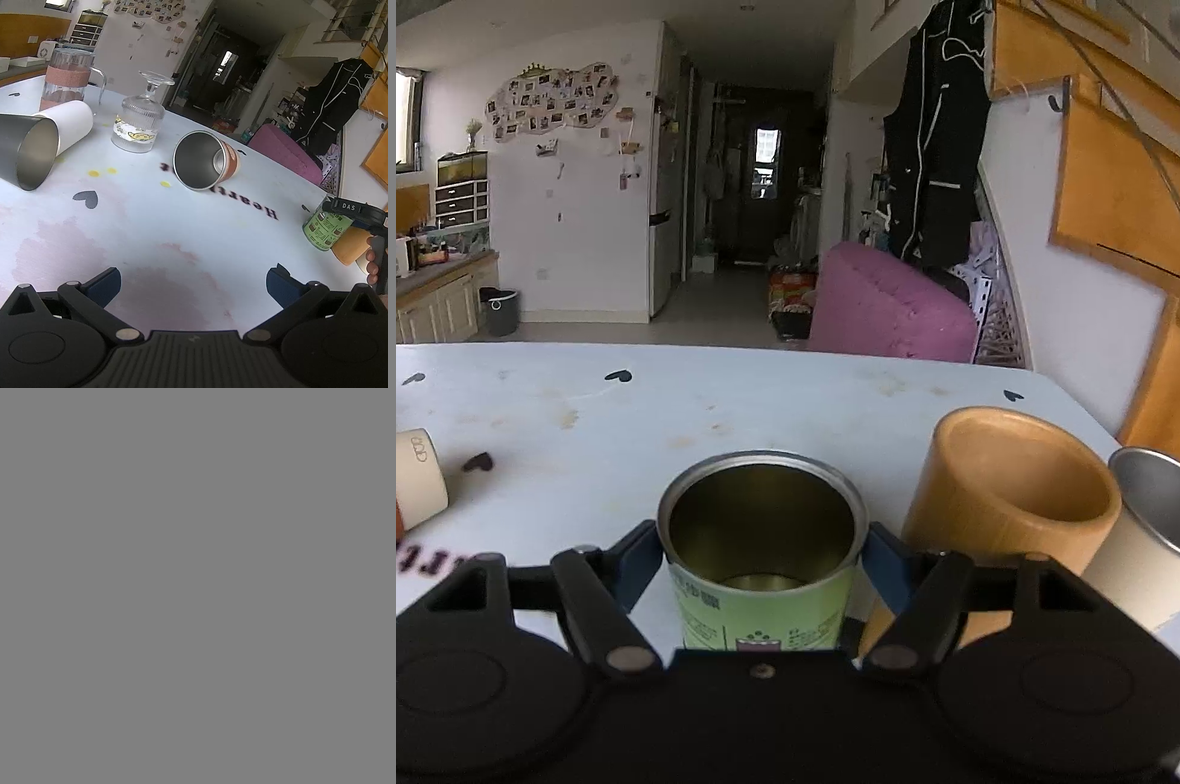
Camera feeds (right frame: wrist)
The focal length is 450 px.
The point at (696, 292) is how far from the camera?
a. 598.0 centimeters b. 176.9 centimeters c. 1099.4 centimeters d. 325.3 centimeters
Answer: d
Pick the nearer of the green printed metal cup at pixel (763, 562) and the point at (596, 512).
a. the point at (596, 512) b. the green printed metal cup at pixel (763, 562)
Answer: b
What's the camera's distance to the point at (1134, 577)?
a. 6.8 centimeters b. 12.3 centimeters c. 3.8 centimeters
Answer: b
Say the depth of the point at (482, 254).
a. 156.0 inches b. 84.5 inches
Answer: b
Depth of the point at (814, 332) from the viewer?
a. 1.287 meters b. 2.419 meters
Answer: a
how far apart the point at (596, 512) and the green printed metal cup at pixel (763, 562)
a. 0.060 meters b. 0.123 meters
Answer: b
